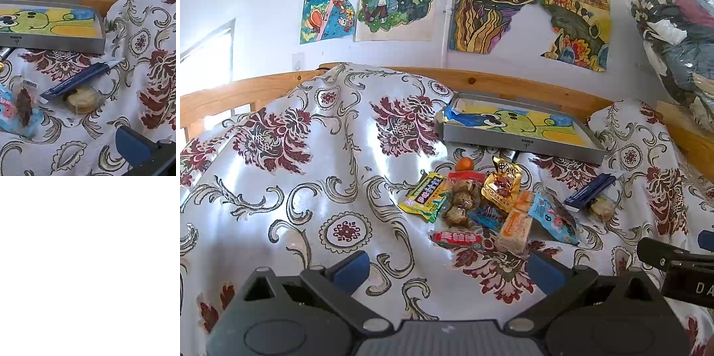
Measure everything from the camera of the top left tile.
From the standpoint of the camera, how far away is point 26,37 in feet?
1.455

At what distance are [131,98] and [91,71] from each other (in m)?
0.103

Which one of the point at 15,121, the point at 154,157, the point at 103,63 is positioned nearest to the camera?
the point at 154,157

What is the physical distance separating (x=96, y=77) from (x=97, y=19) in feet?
0.845

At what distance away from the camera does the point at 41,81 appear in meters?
0.412

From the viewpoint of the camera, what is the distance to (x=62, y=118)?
36.0 cm

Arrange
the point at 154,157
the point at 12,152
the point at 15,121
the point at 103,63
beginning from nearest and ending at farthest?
1. the point at 154,157
2. the point at 12,152
3. the point at 15,121
4. the point at 103,63

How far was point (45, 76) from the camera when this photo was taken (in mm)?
421

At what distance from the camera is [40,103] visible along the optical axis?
38.2cm

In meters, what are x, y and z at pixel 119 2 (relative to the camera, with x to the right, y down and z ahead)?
(0.091, -0.227, 0.594)

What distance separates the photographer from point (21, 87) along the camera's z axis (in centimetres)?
39.1

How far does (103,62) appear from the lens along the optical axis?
446 mm

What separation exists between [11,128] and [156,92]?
22.7 centimetres

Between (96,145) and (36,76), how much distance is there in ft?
0.666

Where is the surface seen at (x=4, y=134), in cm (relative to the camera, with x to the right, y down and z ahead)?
(-10.9, 6.4, 29.0)

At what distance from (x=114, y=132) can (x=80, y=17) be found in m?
0.443

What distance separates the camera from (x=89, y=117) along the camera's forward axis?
1.184 ft

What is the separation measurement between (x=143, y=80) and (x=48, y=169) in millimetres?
217

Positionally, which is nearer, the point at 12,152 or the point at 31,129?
the point at 12,152

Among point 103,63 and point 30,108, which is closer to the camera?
point 30,108

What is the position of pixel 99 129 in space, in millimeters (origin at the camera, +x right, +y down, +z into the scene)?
(17, 59, 323)

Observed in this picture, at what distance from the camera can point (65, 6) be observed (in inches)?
26.24
